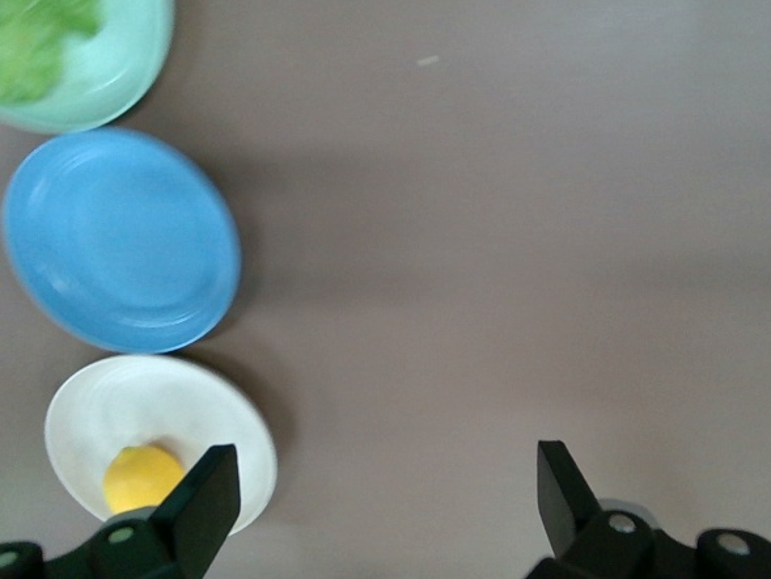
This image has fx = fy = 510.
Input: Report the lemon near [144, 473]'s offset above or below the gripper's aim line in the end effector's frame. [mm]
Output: down: 162
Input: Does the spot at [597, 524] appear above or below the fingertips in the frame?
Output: below
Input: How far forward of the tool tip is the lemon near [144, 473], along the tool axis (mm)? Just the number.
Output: 279
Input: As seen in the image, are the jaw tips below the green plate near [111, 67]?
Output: yes
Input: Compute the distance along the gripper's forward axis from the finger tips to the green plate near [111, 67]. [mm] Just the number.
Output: 250
